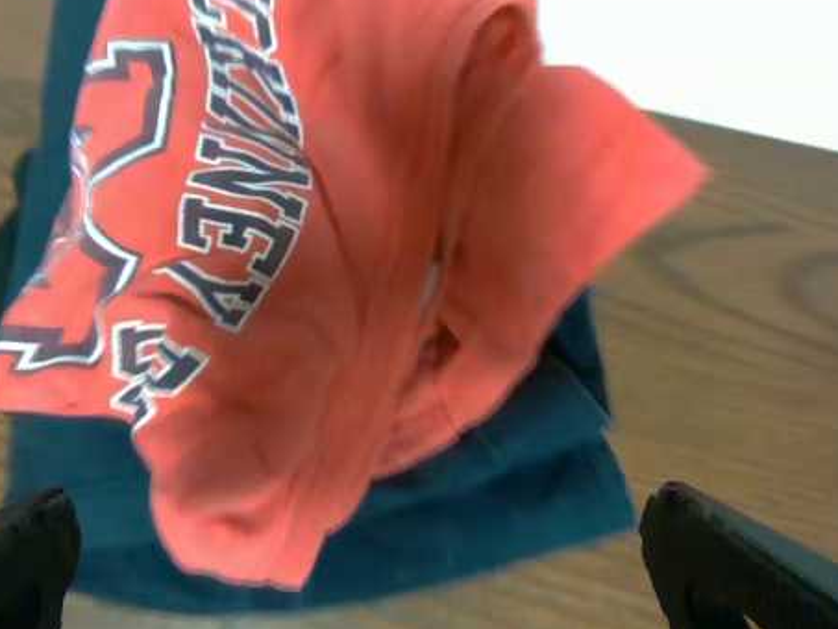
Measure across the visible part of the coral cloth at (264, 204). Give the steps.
Physical size: about 21.6 cm
Edges: (93, 50), (493, 410)
Size in the image = sqrt((493 - 93)^2 + (410 - 50)^2) = 538 px
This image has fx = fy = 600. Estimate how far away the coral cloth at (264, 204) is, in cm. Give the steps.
Distance = focal length * physical size / size in the image = 600 * 21.6 / 538 = 24.1 cm
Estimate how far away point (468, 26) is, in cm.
20.2
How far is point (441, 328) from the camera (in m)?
0.223
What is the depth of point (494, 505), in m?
0.226
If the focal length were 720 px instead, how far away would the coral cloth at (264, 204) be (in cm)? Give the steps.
Distance = focal length * physical size / size in the image = 720 * 21.6 / 538 = 28.9 cm
